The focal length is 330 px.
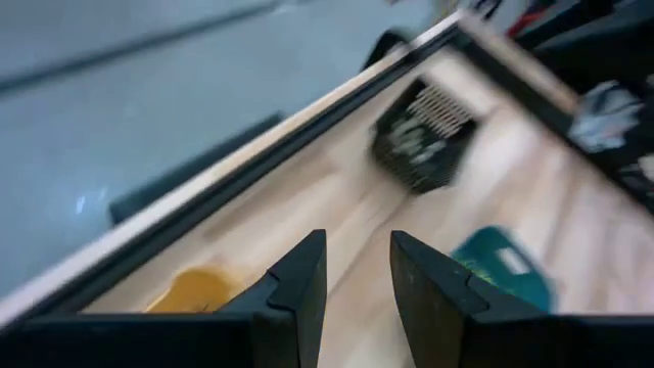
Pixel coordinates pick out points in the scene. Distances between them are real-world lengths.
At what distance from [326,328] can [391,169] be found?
20.1 centimetres

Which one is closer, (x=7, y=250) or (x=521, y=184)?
(x=521, y=184)

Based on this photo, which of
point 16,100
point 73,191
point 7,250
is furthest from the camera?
point 16,100

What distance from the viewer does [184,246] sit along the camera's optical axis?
29.8cm

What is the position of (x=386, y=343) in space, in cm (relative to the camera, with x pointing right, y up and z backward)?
(5.4, -15.0, -31.4)

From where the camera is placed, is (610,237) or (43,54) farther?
(43,54)

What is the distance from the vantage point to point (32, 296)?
9.25 inches

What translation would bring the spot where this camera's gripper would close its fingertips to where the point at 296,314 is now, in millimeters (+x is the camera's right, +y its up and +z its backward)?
(-16, -3, 53)

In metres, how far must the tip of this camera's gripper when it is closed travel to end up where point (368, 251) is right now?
0.254

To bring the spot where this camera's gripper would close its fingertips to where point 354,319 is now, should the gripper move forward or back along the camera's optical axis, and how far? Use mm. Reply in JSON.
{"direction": "forward", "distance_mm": 206}

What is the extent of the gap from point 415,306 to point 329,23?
216.3cm

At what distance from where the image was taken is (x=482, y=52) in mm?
629

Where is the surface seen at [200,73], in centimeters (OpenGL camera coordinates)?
(-58.4, 51.5, -149.0)

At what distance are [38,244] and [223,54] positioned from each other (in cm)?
107.7

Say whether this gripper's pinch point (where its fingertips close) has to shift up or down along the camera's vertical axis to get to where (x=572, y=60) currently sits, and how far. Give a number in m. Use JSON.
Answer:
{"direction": "up", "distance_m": 0.103}

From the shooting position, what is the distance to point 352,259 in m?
0.346

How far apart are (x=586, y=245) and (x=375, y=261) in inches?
13.56

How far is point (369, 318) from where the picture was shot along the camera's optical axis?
1.053 ft

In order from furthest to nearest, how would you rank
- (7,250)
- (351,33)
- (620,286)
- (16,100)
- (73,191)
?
1. (351,33)
2. (16,100)
3. (73,191)
4. (7,250)
5. (620,286)

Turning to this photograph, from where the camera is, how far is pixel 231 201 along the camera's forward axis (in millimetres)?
333

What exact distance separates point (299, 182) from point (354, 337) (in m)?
0.168

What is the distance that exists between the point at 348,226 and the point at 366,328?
4.13 inches

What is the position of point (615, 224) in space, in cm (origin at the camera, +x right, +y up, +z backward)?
(45.7, -6.0, -52.4)

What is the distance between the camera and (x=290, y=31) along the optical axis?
1.837 metres

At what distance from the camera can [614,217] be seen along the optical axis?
0.532 meters

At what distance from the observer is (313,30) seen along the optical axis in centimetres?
190.5

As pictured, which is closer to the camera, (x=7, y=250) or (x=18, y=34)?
(x=7, y=250)
